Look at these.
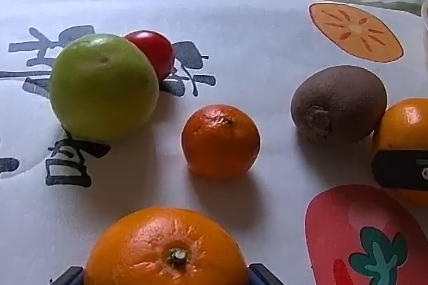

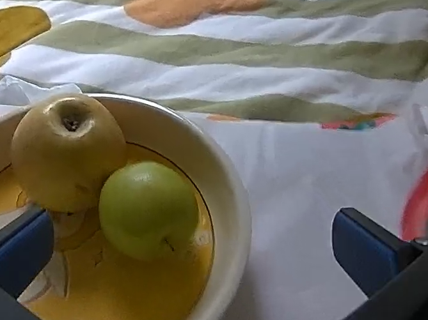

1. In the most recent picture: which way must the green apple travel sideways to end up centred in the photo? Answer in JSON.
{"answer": "right"}
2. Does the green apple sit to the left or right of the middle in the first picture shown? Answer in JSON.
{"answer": "left"}
